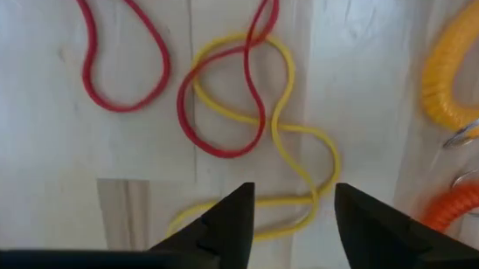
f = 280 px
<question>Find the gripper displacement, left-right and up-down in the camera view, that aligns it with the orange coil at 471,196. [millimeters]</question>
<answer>right: 77 millimetres / down: 7 millimetres</answer>
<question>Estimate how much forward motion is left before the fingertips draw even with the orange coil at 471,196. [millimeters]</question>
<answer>~10 millimetres</answer>
